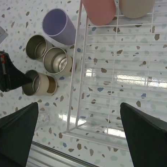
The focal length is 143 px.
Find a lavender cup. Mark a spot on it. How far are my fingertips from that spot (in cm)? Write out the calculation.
Where the fingertips would meet: at (78, 106), depth: about 14.9 cm
Lavender cup: at (57, 26), depth: about 42.6 cm
Ahead = object depth - fingertip depth = 42.6 - 14.9 = 27.7 cm
Right of the fingertips: about -6.5 cm
Down from the fingertips: about -20.7 cm
Total distance = sqrt(ahead^2 + right^2 + down^2) = sqrt(27.7^2 + (-6.5)^2 + (-20.7)^2) = 35.2 cm
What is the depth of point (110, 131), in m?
0.405
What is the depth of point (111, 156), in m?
0.398
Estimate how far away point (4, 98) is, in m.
0.557
